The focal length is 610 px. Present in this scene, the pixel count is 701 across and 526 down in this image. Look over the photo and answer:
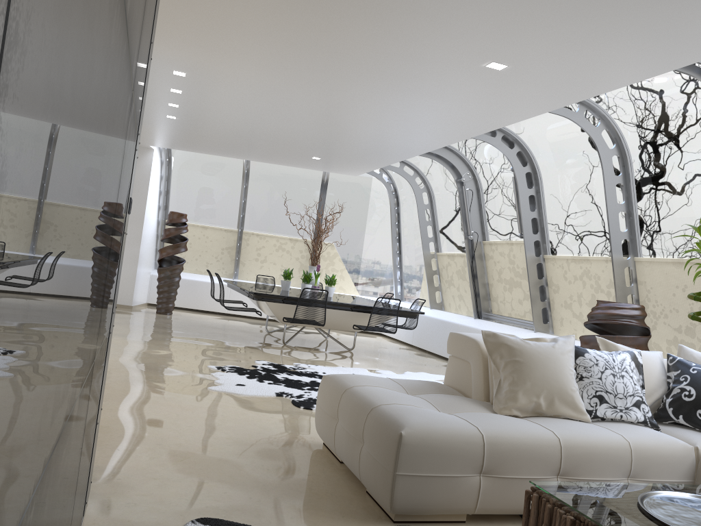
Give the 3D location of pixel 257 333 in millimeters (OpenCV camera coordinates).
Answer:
(-1513, 1136, 9828)

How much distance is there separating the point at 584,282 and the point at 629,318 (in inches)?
72.2

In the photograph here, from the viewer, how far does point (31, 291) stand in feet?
1.89

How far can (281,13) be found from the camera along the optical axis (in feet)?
14.0

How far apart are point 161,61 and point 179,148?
4.97m

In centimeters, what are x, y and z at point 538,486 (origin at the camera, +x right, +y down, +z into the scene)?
(75, 89, 241)

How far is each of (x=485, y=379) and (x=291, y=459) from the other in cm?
132

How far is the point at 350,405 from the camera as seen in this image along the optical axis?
11.5 ft

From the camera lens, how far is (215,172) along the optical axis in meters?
11.9

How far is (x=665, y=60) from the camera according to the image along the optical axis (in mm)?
4175

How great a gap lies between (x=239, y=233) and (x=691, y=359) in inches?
366

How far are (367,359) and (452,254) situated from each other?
2746 millimetres

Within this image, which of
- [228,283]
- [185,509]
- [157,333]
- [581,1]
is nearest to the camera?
[185,509]

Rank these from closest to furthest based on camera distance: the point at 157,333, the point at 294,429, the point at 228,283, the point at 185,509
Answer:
the point at 185,509 < the point at 294,429 < the point at 157,333 < the point at 228,283

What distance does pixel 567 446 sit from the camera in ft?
10.3

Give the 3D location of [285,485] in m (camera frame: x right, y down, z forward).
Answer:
(-0.35, 1.18, 3.22)

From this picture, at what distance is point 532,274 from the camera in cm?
788

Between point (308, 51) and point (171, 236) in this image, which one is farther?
point (171, 236)

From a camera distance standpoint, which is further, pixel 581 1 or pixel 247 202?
pixel 247 202

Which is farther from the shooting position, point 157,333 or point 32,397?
point 157,333

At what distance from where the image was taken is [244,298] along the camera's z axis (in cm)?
1202

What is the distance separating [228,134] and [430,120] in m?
3.42

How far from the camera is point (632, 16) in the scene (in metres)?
3.61
